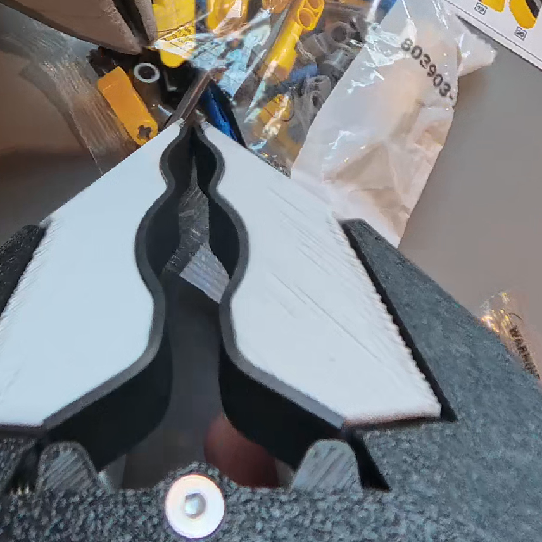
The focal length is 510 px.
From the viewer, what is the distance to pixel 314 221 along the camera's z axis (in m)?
0.099

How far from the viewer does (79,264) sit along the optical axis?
0.277 feet

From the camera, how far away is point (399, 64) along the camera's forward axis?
147 mm

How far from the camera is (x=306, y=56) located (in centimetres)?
14.2

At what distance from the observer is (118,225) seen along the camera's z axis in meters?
0.093

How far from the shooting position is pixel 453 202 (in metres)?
0.184

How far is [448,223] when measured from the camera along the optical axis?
0.183 m
